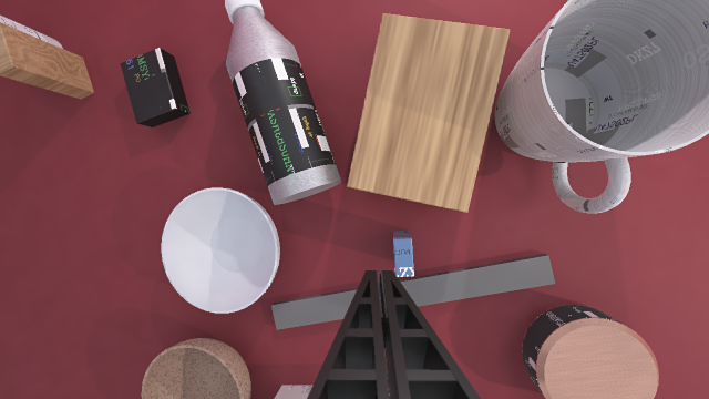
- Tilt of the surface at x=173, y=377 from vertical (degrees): 34
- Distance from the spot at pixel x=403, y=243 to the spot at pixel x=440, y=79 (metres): 0.12
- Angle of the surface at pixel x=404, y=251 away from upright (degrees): 90
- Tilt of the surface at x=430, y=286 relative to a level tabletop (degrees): 0
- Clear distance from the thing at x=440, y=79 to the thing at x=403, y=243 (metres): 0.03
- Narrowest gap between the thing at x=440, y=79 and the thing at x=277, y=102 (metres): 0.01
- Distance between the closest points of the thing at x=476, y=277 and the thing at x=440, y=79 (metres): 0.06
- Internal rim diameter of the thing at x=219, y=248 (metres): 0.11
